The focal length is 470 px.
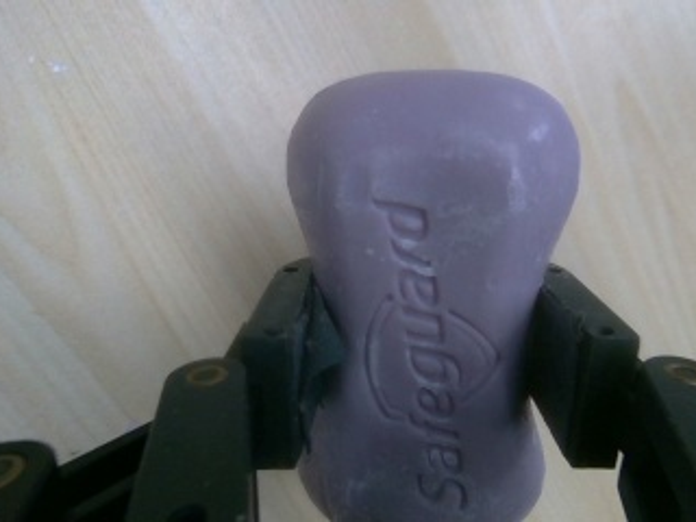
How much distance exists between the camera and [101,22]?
0.404ft

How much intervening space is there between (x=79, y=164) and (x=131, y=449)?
8.4cm

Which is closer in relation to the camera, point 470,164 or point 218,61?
point 470,164

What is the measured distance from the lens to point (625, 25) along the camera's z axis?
0.593ft

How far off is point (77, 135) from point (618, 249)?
0.185 metres

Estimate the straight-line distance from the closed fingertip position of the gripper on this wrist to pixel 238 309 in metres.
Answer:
0.051

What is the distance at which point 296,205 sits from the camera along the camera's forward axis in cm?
7.5

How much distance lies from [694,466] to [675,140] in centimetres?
18.9

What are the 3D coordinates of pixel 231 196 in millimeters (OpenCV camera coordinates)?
(-32, -18, 133)

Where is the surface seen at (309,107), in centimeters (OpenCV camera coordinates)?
(-0.6, -2.3, 7.2)

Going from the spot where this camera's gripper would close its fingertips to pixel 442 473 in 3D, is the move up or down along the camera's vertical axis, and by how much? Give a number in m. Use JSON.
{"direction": "down", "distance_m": 0.028}

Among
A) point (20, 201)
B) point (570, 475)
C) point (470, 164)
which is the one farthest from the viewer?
point (570, 475)

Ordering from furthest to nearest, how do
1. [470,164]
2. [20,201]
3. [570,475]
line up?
1. [570,475]
2. [20,201]
3. [470,164]

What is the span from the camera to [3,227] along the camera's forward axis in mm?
117

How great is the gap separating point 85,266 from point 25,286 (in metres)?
0.014

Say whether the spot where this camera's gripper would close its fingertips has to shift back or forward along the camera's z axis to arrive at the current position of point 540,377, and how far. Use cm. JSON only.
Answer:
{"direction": "back", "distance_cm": 3.4}

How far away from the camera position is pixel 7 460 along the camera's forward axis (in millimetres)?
55

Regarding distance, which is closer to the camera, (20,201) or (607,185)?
(20,201)

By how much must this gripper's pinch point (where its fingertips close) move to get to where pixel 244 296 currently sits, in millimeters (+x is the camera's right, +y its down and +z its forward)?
(-44, 4, 23)

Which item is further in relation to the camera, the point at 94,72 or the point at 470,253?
the point at 94,72

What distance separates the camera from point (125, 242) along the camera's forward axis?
0.125 m

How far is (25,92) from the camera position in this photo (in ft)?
0.387

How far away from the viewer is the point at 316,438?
8.4cm

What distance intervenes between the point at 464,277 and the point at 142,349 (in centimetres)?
9.4

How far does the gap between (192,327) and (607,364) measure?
10.2 cm

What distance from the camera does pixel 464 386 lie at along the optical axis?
72 millimetres

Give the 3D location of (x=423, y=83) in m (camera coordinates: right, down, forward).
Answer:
(0.011, -0.026, 0.068)
